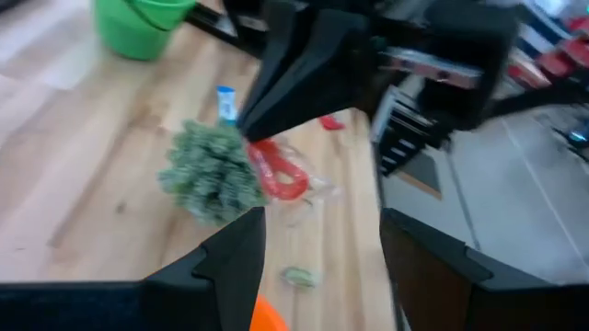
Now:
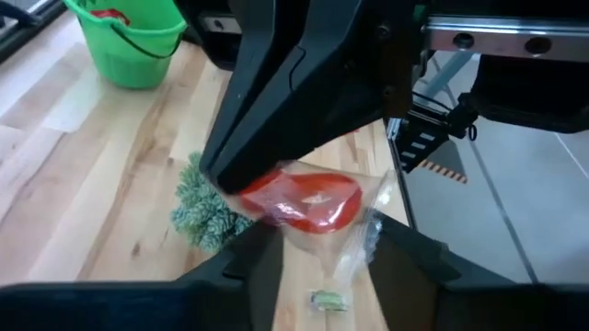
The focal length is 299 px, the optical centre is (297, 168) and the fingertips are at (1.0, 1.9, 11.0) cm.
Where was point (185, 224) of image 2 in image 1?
[173, 182]
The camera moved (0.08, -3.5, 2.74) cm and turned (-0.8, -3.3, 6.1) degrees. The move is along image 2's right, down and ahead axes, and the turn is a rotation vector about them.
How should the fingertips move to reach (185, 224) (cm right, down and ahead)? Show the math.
Same point in image 1: (173, 182)
Lens distortion: small
Corrected for the turn = (173, 182) rotated by (0.8, 3.3, -6.1) degrees = (195, 189)
Shift in y = 189 - 224 = -35 px
Pixels from centre = 189 - 168 = 21 px
Depth = (focal length * move down - pixels from centre * move ahead) / shift = (299 * (-3.5) - 21 * 2.74) / (-35) = (-1046.5 - 57.54) / (-35) = -1104.04 / (-35) = 31.5 cm
Right of the camera = (x - centre x) * depth / focal length = (185 - 297) * 31.5 / 299 = -11.8 cm
Down from the camera = (y - centre y) * depth / focal length = (224 - 168) * 31.5 / 299 = 5.9 cm
From the fingertips = (right, down, depth) - fingertips = (-11.8, 5.9, 31.5) - (1.0, 1.9, 11.0) = (-12.8, 4.0, 20.5) cm
Would closing now pinch that exact spot? no
